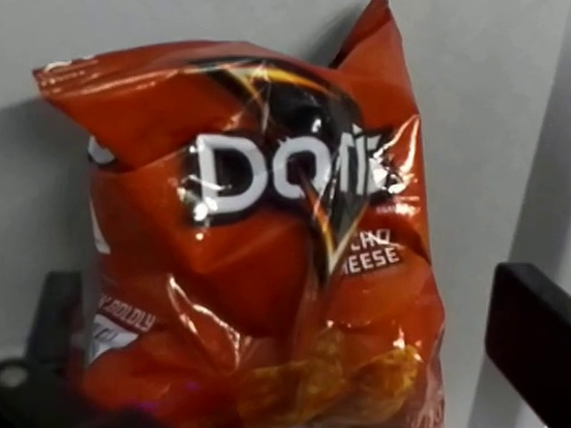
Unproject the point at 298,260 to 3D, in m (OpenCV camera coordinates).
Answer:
(0.003, 0.011, 0.184)

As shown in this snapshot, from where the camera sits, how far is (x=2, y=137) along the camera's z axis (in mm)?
212

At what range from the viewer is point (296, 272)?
0.606ft

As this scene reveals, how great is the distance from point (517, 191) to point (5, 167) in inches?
6.92

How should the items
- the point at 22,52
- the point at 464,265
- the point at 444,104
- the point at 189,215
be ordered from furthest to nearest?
1. the point at 464,265
2. the point at 444,104
3. the point at 22,52
4. the point at 189,215

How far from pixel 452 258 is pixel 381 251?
0.294 ft

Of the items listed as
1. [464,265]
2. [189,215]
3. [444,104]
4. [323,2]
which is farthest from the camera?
[464,265]

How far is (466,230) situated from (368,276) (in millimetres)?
94

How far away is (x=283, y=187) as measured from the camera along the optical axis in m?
0.182

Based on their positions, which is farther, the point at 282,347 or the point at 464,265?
the point at 464,265

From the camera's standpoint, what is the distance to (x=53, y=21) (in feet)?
0.685

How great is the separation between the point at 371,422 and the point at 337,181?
61 mm

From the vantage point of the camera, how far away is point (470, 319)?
292 mm

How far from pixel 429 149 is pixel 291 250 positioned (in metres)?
0.098

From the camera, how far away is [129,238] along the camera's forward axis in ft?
0.591

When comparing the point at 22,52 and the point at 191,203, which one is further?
the point at 22,52

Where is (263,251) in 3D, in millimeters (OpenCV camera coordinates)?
(-5, 9, 180)

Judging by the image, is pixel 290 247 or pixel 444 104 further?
pixel 444 104

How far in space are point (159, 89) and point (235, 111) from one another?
0.063 ft

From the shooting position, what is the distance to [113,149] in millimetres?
172

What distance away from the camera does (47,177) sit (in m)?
0.220

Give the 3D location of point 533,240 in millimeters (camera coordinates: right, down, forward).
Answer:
(85, 9, 286)

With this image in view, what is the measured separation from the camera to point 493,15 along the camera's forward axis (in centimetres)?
26.0
